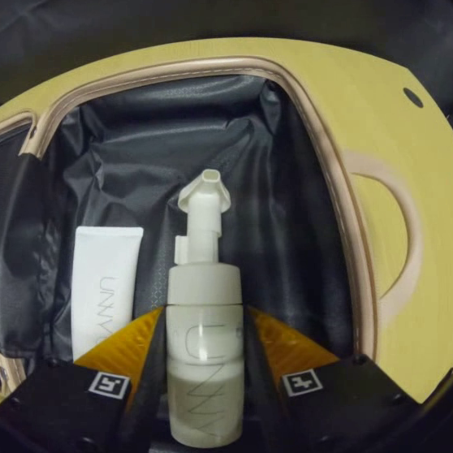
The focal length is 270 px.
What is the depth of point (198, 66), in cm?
23.0
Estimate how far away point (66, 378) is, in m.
0.06
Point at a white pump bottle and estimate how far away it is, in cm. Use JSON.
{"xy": [204, 362], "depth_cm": 10.3}
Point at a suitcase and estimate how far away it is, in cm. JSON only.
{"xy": [171, 68], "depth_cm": 23.1}
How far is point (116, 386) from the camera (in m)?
0.07
